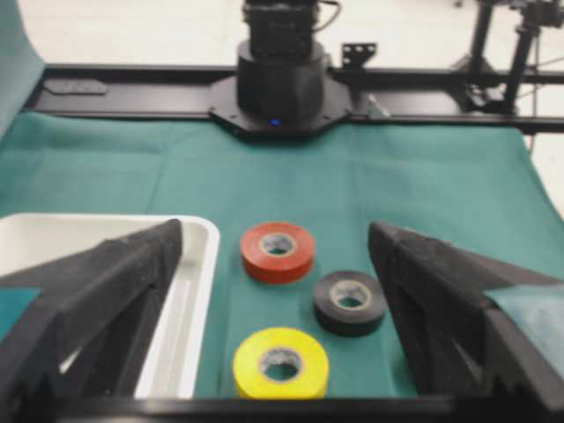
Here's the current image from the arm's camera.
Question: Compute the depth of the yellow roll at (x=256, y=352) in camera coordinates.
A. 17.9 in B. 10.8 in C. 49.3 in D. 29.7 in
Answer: A

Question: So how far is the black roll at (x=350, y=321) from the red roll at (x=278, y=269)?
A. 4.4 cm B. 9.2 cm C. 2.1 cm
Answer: B

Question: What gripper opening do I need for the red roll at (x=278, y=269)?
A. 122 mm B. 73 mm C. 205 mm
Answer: B

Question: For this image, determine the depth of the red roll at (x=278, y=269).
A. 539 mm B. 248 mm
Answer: A

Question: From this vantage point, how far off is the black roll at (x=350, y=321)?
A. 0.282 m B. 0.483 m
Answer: B

